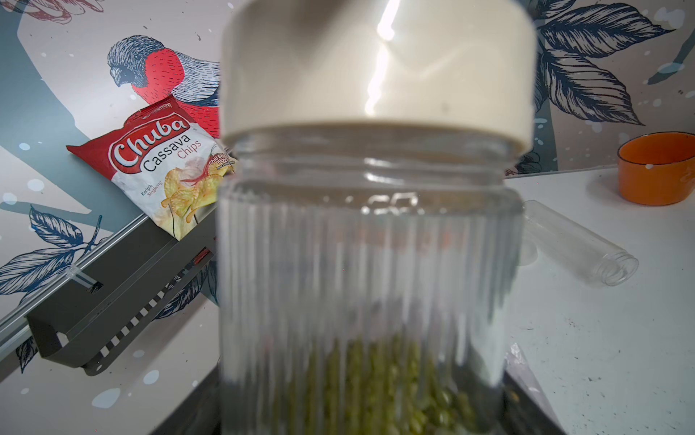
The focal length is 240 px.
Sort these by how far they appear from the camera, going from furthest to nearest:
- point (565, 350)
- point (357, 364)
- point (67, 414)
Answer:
point (67, 414) > point (565, 350) > point (357, 364)

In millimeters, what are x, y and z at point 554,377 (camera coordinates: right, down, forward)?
(286, 212, 334)

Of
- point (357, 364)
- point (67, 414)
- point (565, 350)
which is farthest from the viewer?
point (67, 414)

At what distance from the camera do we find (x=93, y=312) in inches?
14.75

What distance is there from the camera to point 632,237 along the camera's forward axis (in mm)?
402

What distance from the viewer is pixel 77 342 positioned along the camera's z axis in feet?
0.939

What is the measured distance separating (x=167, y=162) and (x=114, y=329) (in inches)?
9.62

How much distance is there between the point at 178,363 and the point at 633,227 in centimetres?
87.3

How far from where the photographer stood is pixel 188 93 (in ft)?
1.723

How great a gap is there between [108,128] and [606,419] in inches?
32.90

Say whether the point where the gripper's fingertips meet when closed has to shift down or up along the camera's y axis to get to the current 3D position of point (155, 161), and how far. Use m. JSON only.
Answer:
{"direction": "up", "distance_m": 0.131}

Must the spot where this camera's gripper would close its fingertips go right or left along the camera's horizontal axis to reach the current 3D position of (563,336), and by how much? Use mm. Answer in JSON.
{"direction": "right", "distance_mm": 321}

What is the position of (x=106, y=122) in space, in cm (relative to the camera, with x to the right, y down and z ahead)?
(-42.8, -15.1, 43.6)

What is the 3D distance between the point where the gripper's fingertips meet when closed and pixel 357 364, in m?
0.043

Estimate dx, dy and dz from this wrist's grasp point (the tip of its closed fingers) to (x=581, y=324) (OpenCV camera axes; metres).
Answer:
(0.347, 0.105, 0.263)

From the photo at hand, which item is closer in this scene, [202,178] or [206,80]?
[202,178]

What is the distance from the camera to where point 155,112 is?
44.5 cm

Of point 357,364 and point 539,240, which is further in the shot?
point 539,240

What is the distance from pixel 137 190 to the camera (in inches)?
15.91

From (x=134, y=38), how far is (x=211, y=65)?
0.438 ft

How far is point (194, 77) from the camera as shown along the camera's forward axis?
0.533m

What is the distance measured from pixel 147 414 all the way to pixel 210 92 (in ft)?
2.037

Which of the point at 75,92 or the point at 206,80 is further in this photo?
the point at 206,80

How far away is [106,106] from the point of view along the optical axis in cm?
43.6

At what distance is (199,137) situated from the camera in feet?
1.476

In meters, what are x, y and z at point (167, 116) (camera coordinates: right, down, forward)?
(-0.327, -0.164, 0.447)

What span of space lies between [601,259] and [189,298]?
2.429 feet
